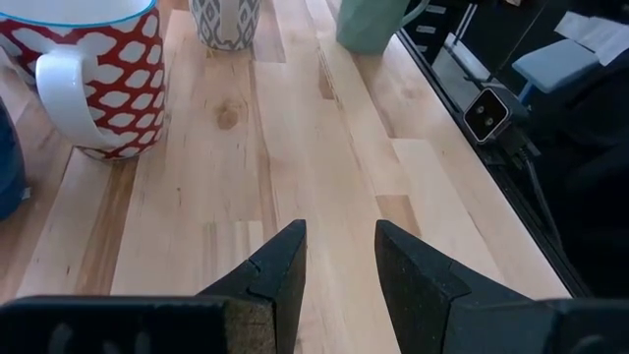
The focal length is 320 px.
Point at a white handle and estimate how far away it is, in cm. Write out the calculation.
Location: (60, 67)
Endpoints: (58, 49), (89, 147)
Apparent span = √((89 - 58)² + (147 - 49)²) = 103 px
Actual span ≈ 5.1 cm
Distance = focal length · actual span / apparent span = 320 · 5.1 / 103 = 15.8 cm
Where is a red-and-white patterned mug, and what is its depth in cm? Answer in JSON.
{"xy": [82, 44], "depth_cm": 15.7}
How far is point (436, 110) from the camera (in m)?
0.365
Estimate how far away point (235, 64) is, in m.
0.342
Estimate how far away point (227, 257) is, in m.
0.202
